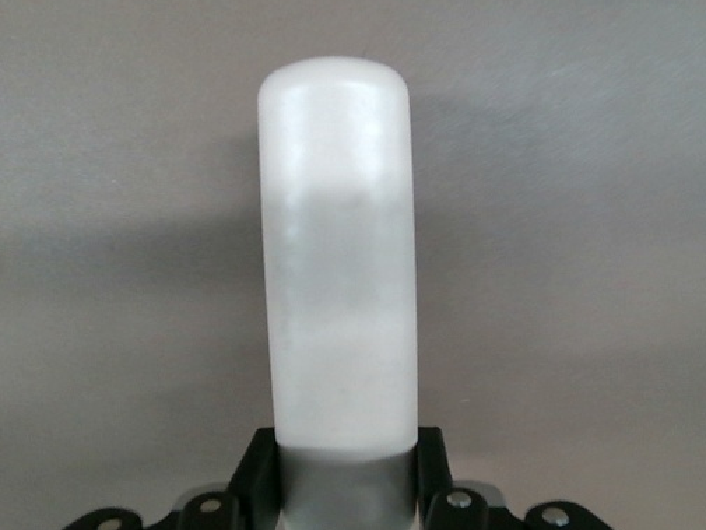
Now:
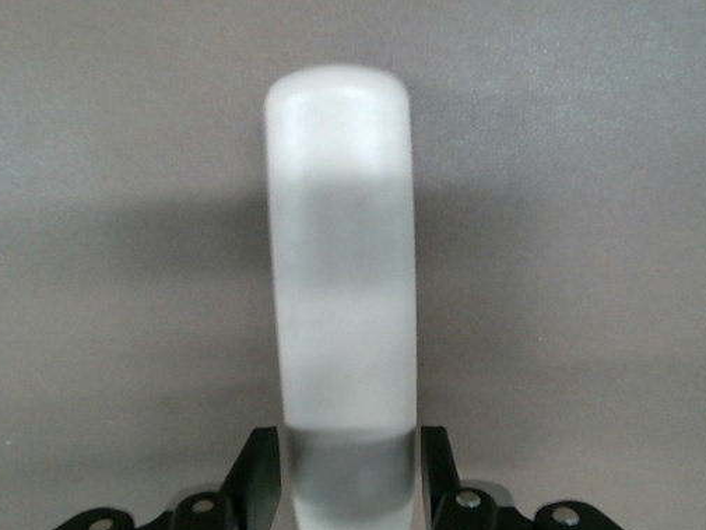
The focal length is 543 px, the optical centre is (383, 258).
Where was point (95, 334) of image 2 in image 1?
[597, 290]
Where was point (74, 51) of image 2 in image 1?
[624, 26]
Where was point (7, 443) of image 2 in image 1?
[489, 398]
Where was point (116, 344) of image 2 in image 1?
[616, 299]
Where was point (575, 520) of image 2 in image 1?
on the gripper
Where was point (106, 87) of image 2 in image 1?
[648, 59]
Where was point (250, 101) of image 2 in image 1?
out of view
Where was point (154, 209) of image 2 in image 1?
[675, 171]
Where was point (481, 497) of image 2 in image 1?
on the gripper
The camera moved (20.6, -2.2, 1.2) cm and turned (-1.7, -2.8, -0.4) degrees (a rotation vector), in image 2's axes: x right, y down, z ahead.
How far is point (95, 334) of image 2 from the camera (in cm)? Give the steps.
In image 1: (597, 290)
Lens distortion: small
With the camera's turn undone = (597, 290) rotated by (1.7, 2.8, 0.4) degrees = (628, 276)
Shift in x = 628 − 95 = 533 px
Pixels from centre = 628 − 383 = 245 px
Depth = (focal length × move right − pixels from centre × move ahead) ÷ shift = (543 × 20.6 − 245 × 1.2) ÷ 533 = (11185.8 − 294) ÷ 533 = 10891.8 ÷ 533 = 20.4 cm
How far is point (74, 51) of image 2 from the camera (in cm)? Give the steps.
In image 1: (624, 26)
Lens distortion: small
With the camera's turn undone = (624, 26) rotated by (1.7, 2.8, 0.4) degrees = (662, 3)
Shift in x = 662 − 74 = 588 px
Pixels from centre = 662 − 383 = 279 px
Depth = (focal length × move right − pixels from centre × move ahead) ÷ shift = (543 × 20.6 − 279 × 1.2) ÷ 588 = (11185.8 − 334.8) ÷ 588 = 10851 ÷ 588 = 18.5 cm
